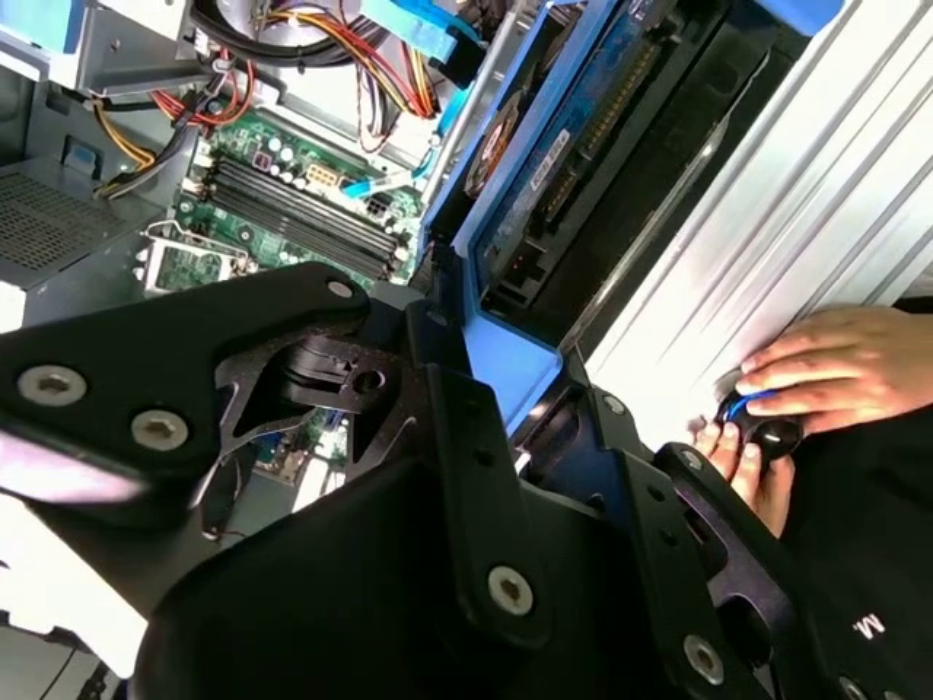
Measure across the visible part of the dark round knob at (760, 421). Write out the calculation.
Actual size ≈ 6.4 cm
Endpoints: (730, 393), (792, 451)
Apparent size = √((792 - 730)² + (451 - 393)²) = 85 px
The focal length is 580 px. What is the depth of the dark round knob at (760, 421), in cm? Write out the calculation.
Distance from the camera = focal length × actual size / apparent size = 580 × 6.4 / 85 = 43.7 cm
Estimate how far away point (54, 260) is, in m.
0.311
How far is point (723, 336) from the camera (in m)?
0.465
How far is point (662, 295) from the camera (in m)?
0.449
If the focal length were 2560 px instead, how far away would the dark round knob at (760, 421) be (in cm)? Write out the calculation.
Distance from the camera = focal length × actual size / apparent size = 2560 × 6.4 / 85 = 192.8 cm
